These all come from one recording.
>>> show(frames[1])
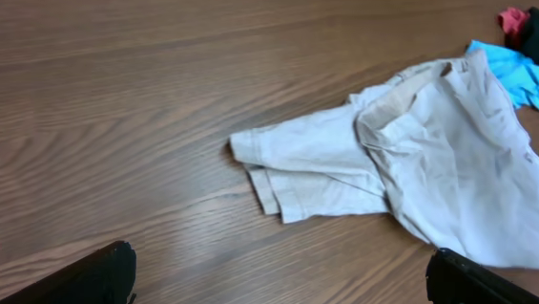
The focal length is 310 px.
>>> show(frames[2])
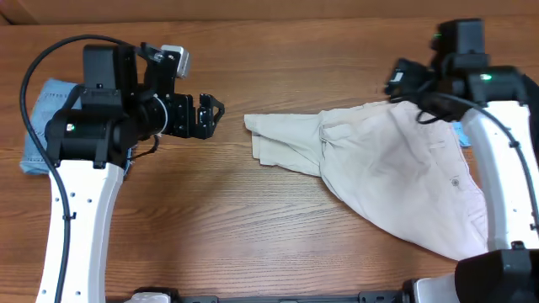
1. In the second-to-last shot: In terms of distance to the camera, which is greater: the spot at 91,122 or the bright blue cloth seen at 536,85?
bright blue cloth seen at 536,85
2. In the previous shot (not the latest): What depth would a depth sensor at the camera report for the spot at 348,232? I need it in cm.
42
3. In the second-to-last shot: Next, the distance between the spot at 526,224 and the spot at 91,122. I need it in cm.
65
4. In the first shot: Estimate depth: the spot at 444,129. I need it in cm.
51
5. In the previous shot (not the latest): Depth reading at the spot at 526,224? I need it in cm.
48
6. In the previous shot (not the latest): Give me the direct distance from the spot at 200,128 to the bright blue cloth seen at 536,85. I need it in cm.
63
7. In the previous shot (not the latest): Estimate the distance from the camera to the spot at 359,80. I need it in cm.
49
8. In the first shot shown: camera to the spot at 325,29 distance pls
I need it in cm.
49
